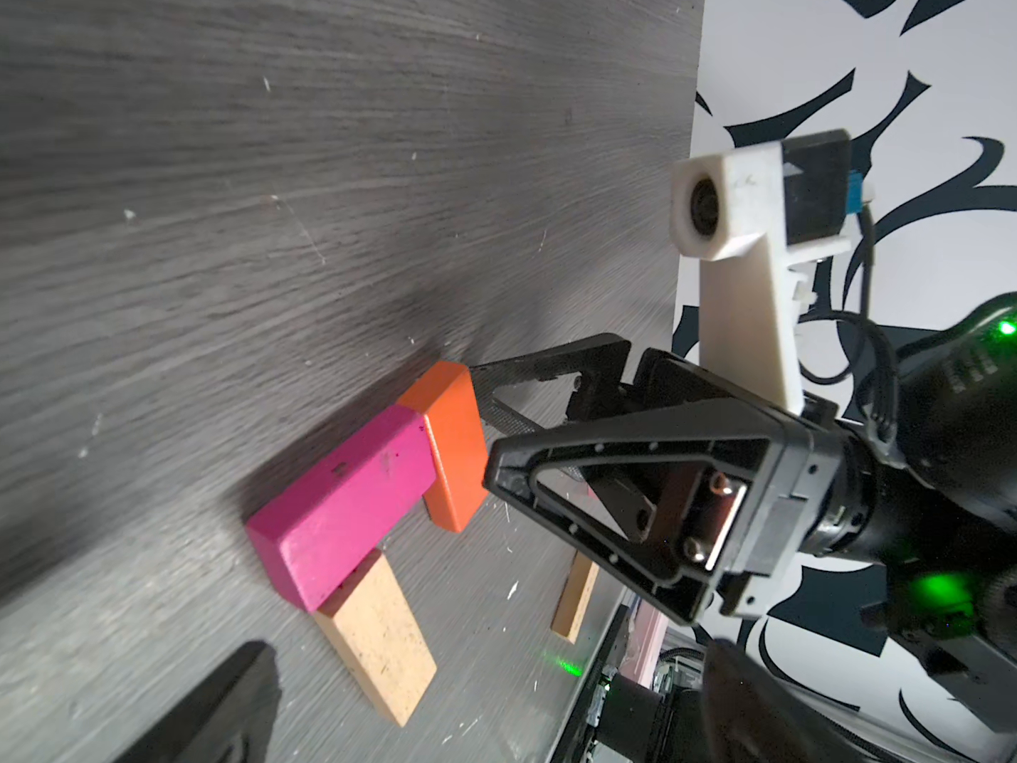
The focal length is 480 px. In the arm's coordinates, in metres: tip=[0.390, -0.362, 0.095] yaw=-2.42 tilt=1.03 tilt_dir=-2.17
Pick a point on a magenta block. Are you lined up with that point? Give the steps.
Magenta block: at (348, 507)
Where the gripper would land if it went straight down: (288, 572)
Offset right in the image ≈ 0.021 m
Offset up in the image ≈ 0.009 m
Image right, in the arm's axes = (cos(yaw), sin(yaw)) = (cos(-2.42), sin(-2.42)) = (-0.751, -0.661)
Image up, in the arm's axes = (-sin(yaw), cos(yaw)) = (0.661, -0.751)
Move = offset right · image right + offset up · image up = 0.021 · (-0.751, -0.661) + 0.009 · (0.661, -0.751) = (-0.010, -0.021) m
Target = tip + move = (0.390, -0.362) + (-0.010, -0.021) = (0.380, -0.383) m
Distance to move = √((-0.010)² + (-0.021)²) = 0.023 m
Lined up (within 0.02 m)? 0.023 ≥ 0.02, so no
